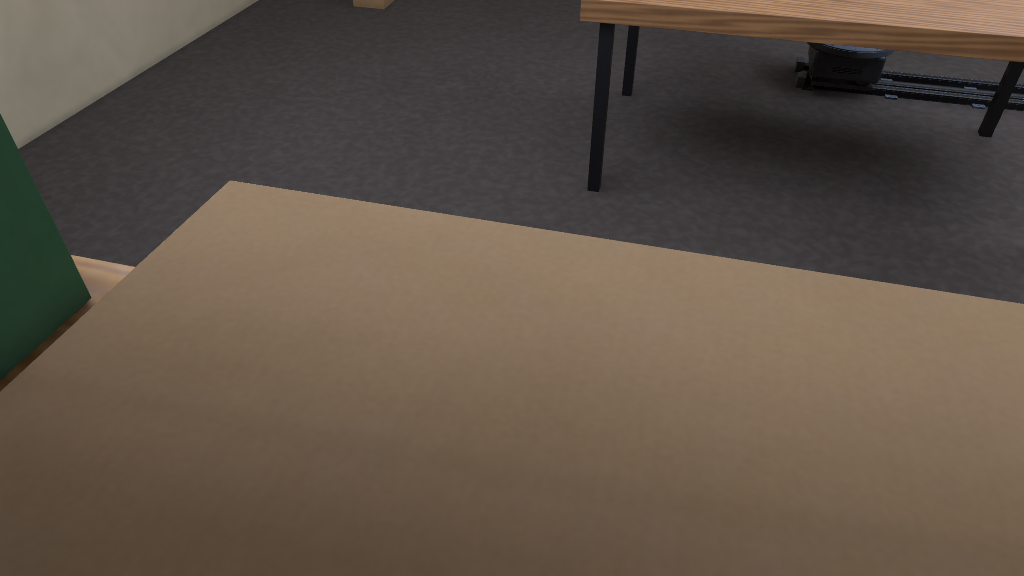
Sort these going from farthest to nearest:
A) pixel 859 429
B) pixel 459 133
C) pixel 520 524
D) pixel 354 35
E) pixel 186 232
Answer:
pixel 354 35 > pixel 459 133 > pixel 186 232 > pixel 859 429 > pixel 520 524

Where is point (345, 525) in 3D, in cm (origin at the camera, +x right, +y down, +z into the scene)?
(-9.1, 13.1, 39.7)

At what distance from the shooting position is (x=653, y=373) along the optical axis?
1.587ft

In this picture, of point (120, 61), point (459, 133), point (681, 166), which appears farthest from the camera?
point (120, 61)

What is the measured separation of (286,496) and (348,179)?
285.9 cm

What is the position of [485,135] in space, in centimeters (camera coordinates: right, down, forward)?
(-12.7, -72.9, 345.0)

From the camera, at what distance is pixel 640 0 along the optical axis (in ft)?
8.328

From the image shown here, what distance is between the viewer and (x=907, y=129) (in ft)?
11.438

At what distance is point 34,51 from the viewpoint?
3353 mm

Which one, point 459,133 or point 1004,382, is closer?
point 1004,382

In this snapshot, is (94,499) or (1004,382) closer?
(94,499)

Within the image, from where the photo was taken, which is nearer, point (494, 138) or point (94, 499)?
point (94, 499)

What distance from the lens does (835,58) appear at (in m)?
3.672

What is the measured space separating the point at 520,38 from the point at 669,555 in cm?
434.1

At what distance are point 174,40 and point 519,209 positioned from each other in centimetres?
262.0

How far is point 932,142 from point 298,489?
3.724 m

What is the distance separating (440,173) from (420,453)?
111.30 inches

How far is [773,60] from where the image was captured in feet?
13.543

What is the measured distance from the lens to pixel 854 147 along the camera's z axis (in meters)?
3.353

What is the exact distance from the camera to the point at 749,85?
387.2 centimetres

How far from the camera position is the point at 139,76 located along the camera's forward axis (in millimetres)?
3980

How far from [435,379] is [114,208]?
9.790 feet

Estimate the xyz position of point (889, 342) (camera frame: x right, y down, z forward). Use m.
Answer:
(0.264, 0.038, 0.506)
